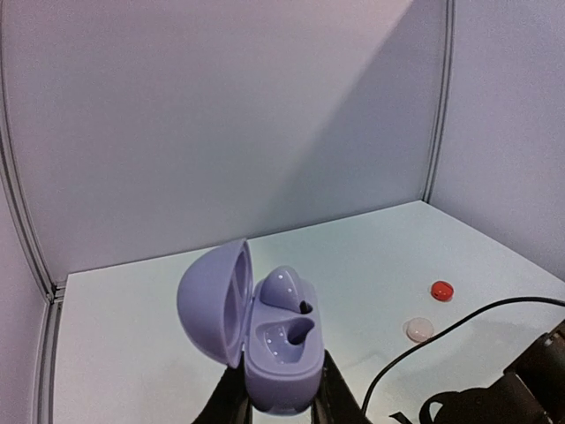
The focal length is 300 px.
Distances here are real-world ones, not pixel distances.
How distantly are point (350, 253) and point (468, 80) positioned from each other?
681mm

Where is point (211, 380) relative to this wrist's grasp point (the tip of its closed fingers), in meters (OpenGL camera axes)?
(-0.099, -0.194, -0.282)

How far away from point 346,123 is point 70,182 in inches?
25.94

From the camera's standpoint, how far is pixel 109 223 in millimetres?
563

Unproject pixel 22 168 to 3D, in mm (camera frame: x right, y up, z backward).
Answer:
(-499, 77, -431)

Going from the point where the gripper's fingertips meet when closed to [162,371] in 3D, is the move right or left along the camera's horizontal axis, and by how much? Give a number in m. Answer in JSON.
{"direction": "left", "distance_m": 0.174}

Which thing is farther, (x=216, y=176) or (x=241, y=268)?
(x=216, y=176)

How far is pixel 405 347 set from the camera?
1.414 ft

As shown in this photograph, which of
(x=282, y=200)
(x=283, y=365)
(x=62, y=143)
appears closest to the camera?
(x=283, y=365)

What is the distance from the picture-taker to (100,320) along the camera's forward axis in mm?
452

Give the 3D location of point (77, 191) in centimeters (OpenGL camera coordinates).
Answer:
(-40.5, 3.3, -50.6)

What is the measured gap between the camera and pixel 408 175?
3.098 feet

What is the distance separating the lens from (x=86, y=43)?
0.41 meters

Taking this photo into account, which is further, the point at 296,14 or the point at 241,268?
the point at 296,14

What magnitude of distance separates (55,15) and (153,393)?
64.7 centimetres

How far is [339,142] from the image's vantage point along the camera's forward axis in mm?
757

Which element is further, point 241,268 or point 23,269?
point 23,269

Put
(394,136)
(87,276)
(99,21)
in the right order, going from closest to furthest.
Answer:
(99,21) → (87,276) → (394,136)

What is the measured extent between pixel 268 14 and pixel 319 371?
65.3cm

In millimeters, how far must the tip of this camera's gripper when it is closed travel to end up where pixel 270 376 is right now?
33

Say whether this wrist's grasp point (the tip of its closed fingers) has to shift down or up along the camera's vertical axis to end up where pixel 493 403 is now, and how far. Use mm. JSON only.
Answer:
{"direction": "down", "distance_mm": 68}

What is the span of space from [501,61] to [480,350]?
31.09 inches

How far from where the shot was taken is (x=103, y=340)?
413mm

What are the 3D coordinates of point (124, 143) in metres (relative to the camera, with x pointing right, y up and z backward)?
(-0.300, 0.125, -0.521)

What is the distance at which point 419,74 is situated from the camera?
80.0 cm

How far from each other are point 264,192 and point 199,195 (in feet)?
0.52

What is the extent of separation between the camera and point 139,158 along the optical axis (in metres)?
0.55
